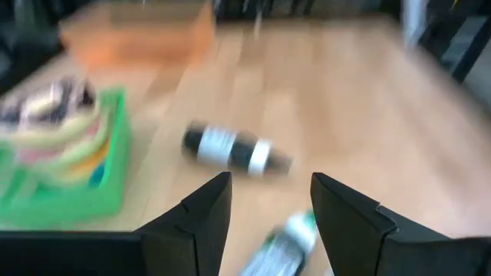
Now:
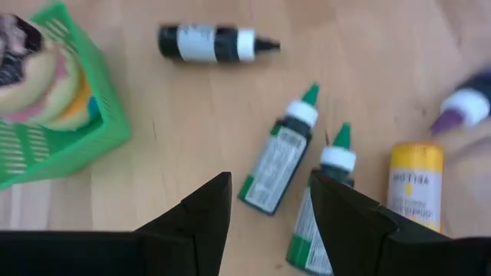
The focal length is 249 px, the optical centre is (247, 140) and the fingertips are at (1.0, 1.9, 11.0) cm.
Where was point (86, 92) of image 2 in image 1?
[100, 157]
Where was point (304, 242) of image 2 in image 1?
out of view
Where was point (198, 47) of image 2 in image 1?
[217, 146]
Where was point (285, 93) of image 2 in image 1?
[283, 213]
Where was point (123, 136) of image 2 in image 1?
[112, 206]
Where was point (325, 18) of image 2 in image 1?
[337, 151]
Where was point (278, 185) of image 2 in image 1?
out of view
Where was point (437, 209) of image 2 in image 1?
out of view
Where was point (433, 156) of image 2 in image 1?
out of view
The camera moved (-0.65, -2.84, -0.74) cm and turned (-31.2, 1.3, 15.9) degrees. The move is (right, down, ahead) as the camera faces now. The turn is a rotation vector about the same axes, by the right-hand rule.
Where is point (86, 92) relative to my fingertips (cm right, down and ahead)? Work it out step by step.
Same point in image 1: (100, 157)
Lens distortion: small
Corrected for the turn = (100, 157) rotated by (31.2, -1.3, -15.9) degrees = (73, 60)
Disparity in y = 60 − 92 = -32 px
Pixels from centre = 60 − 140 = -80 px
Depth = (focal length × move down − pixels from centre × move ahead) / disparity = (249 × (-2.84) − (-80) × (-0.74)) / (-32) = (-707.16 − 59.2) / (-32) = -766.36 / (-32) = 23.9 cm
Right of the camera ≈ -15.7 cm
Down from the camera ≈ -4.7 cm
Offset = (right, down, depth) − fingertips = (-15.7, -4.7, 23.9) − (1.0, 1.9, 11.0) = (-16.7, -6.6, 12.9) cm
Between the fingers? no
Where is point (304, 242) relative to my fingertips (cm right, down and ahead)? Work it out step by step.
Same point in image 1: out of view, so can't triangulate
Estimated depth ≈ 18.4 cm
Right of the camera = (x − centre x) × depth / focal length = (304 − 247) × 18.4 / 249 = 4.2 cm
Down from the camera = (y − centre y) × depth / focal length = (242 − 140) × 18.4 / 249 = 7.5 cm
Offset = (right, down, depth) − fingertips = (4.2, 7.5, 18.4) − (1.0, 1.9, 11.0) = (3.2, 5.6, 7.4) cm
Between the fingers? no
